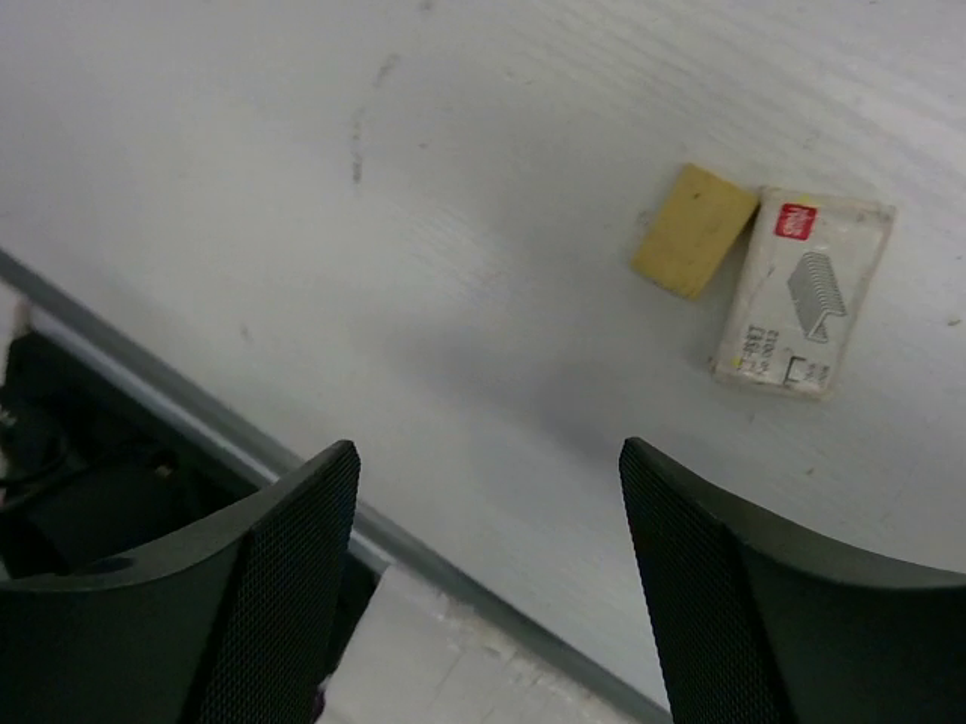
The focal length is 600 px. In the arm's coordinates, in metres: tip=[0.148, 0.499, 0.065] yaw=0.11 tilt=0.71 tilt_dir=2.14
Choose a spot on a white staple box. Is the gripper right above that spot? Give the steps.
White staple box: pixel (803, 291)
Spot straight below the gripper: (548, 386)
Gap right in the picture ≈ 0.072 m
Gap up in the picture ≈ 0.037 m
Picture right, in the arm's axes = (cos(yaw), sin(yaw)) = (cos(0.11), sin(0.11)) = (0.994, 0.110)
Picture up, in the arm's axes = (-sin(yaw), cos(yaw)) = (-0.110, 0.994)
Move = gap right · picture right + gap up · picture up = 0.072 · (0.994, 0.110) + 0.037 · (-0.110, 0.994) = (0.067, 0.045) m
Target = tip + move = (0.148, 0.499) + (0.067, 0.045) = (0.215, 0.544) m
Distance to move = √(0.067² + 0.045²) = 0.081 m
Lined up (within 0.02 m)? 0.081 ≥ 0.02, so no
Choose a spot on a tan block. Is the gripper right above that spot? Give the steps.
Tan block: pixel (695, 230)
Spot straight below the gripper: (548, 386)
Gap right in the picture ≈ 0.043 m
Gap up in the picture ≈ 0.052 m
Picture right, in the arm's axes = (cos(yaw), sin(yaw)) = (cos(0.11), sin(0.11)) = (0.994, 0.110)
Picture up, in the arm's axes = (-sin(yaw), cos(yaw)) = (-0.110, 0.994)
Move = gap right · picture right + gap up · picture up = 0.043 · (0.994, 0.110) + 0.052 · (-0.110, 0.994) = (0.037, 0.056) m
Target = tip + move = (0.148, 0.499) + (0.037, 0.056) = (0.185, 0.555) m
Distance to move = √(0.037² + 0.056²) = 0.067 m
Lined up (within 0.02 m)? 0.067 ≥ 0.02, so no
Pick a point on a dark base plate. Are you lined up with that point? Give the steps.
Dark base plate: pixel (92, 500)
Spot straight below the gripper: (548, 386)
Gap right in the picture ≈ -0.156 m
Gap up in the picture ≈ -0.045 m
Picture right, in the arm's axes = (cos(yaw), sin(yaw)) = (cos(0.11), sin(0.11)) = (0.994, 0.110)
Picture up, in the arm's axes = (-sin(yaw), cos(yaw)) = (-0.110, 0.994)
Move = gap right · picture right + gap up · picture up = -0.156 · (0.994, 0.110) + (-0.045) · (-0.110, 0.994) = (-0.150, -0.062) m
Target = tip + move = (0.148, 0.499) + (-0.150, -0.062) = (-0.002, 0.437) m
Distance to move = √((-0.150)² + (-0.062)²) = 0.162 m
Lined up (within 0.02 m)? 0.162 ≥ 0.02, so no
